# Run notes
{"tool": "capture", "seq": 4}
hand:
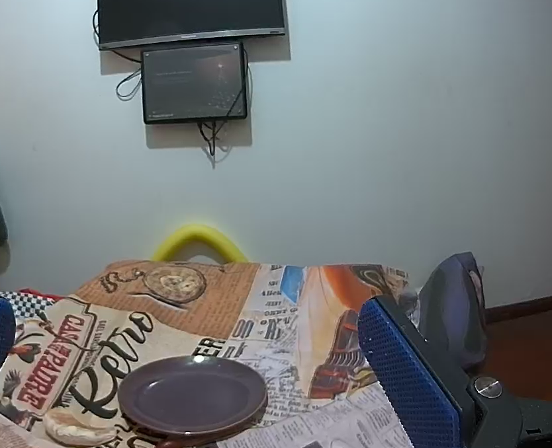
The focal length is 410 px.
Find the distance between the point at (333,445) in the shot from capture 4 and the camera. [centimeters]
42.1 centimeters

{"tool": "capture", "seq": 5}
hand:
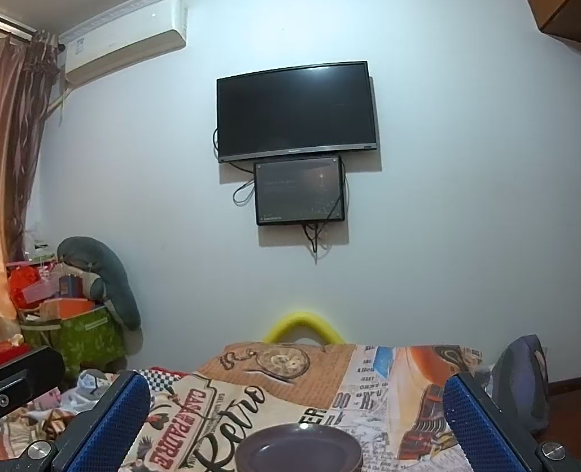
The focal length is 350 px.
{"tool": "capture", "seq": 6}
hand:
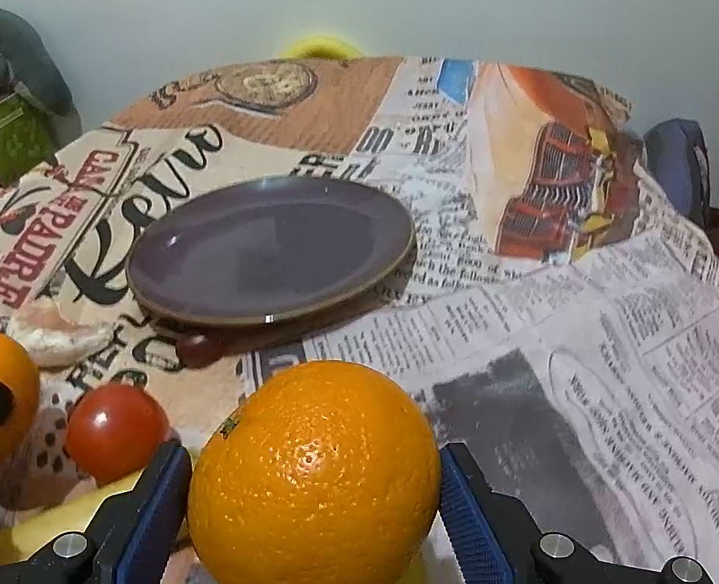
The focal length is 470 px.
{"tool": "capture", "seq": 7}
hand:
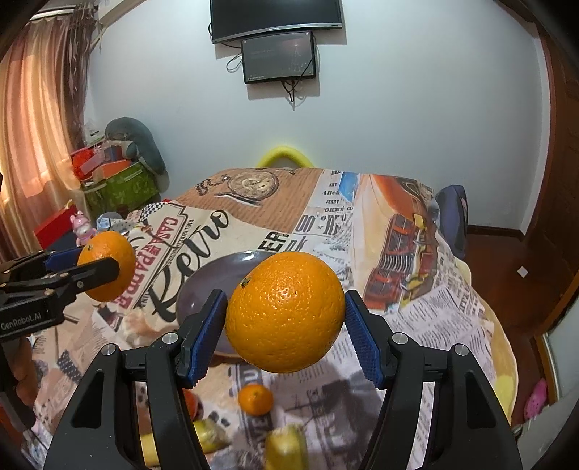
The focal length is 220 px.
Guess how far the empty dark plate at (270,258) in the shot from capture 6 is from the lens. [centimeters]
31.5 centimeters

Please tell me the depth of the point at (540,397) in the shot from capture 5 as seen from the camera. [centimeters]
112.1 centimeters

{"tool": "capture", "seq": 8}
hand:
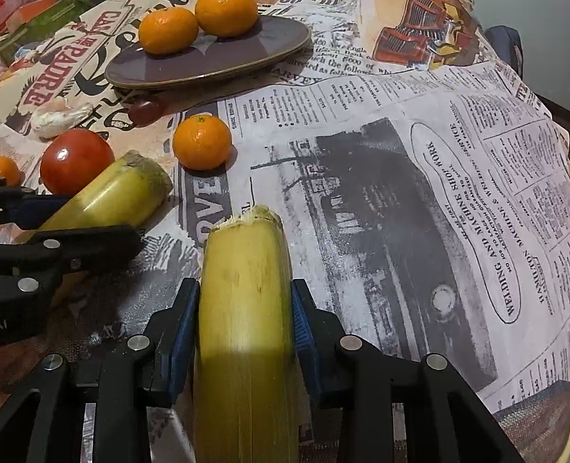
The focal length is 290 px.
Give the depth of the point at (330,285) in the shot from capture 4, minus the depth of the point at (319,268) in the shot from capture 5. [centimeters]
-76.2 centimeters

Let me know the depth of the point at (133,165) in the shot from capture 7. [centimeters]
123.0 centimeters

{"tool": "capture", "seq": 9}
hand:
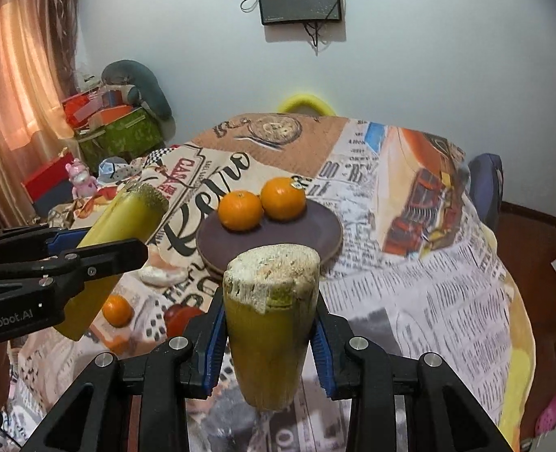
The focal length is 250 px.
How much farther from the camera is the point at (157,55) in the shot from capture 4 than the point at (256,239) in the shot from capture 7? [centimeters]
93.5 centimeters

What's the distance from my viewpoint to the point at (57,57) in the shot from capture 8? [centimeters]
24.5 centimeters

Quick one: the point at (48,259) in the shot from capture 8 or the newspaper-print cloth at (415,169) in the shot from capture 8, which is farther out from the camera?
The newspaper-print cloth at (415,169) in the shot from capture 8

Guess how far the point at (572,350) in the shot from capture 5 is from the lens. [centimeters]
134.0 centimeters

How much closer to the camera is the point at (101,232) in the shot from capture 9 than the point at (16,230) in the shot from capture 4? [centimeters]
143.0 centimeters

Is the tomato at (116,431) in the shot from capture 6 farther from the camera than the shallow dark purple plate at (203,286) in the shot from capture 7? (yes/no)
No

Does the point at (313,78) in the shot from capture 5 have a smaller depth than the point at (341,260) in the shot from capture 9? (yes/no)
No

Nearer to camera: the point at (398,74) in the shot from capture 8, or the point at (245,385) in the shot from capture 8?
The point at (245,385) in the shot from capture 8

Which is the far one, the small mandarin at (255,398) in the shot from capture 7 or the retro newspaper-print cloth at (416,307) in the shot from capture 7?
The retro newspaper-print cloth

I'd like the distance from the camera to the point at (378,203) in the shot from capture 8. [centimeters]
14.6 centimeters

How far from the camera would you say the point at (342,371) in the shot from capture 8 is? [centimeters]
7.4 centimeters

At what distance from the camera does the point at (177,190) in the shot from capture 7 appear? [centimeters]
151.8 centimeters

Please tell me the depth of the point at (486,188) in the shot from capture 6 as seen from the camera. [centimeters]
37.1 centimeters

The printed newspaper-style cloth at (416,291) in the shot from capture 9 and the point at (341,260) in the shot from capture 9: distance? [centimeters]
10.0 centimeters

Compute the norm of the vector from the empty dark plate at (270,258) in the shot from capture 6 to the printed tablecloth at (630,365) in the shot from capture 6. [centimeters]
23.4 centimeters

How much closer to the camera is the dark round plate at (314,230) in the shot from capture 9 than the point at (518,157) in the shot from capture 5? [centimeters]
105.6 centimeters

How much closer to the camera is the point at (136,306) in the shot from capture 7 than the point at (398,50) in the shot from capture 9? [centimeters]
61.5 centimeters

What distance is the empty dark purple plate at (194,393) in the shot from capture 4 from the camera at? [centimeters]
51.3 centimeters

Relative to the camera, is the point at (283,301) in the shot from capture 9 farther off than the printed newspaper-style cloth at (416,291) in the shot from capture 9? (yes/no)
No

